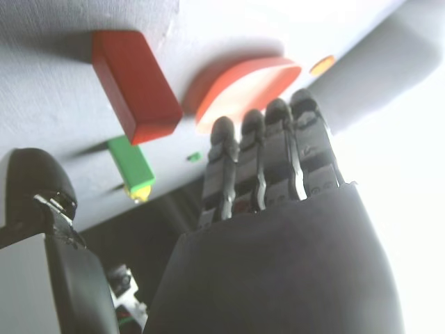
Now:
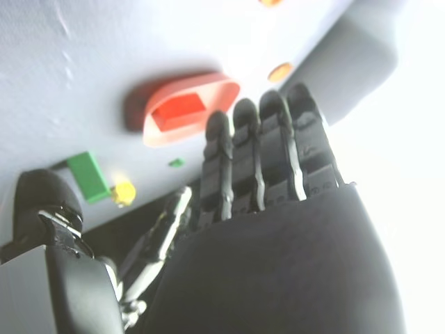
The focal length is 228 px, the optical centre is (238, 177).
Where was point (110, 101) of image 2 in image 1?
[181, 74]
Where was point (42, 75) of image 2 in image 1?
[141, 26]
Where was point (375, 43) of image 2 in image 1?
[420, 43]
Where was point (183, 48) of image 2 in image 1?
[271, 21]
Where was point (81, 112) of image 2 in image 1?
hidden
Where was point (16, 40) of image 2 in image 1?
out of view
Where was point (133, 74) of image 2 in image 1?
[217, 44]
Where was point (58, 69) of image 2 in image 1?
[160, 21]
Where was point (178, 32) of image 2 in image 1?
[278, 1]
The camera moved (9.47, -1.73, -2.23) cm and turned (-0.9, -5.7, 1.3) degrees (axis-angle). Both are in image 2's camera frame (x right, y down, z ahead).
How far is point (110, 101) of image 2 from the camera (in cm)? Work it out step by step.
Match in image 1: (181, 74)
Lens distortion: small
Corrected for the turn = (181, 74) rotated by (0.9, 5.7, -1.3) degrees = (202, 73)
Disparity in x = 202 − 110 = 92 px
Pixels from centre = 202 − 238 = -36 px
Depth = (focal length × move right − pixels from centre × move ahead) / disparity = (228 × 9.47 − (-36) × (-2.23)) / 92 = (2159.16 − 80.28) / 92 = 2078.88 / 92 = 22.6 cm
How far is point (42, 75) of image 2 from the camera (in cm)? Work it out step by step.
Match in image 1: (141, 26)
Lens distortion: small
Corrected for the turn = (141, 26) rotated by (0.9, 5.7, -1.3) degrees = (163, 28)
Disparity in x = 163 − 42 = 121 px
Pixels from centre = 163 − 238 = -75 px
Depth = (focal length × move right − pixels from centre × move ahead) / disparity = (228 × 9.47 − (-75) × (-2.23)) / 121 = (2159.16 − 167.25) / 121 = 1991.91 / 121 = 16.5 cm
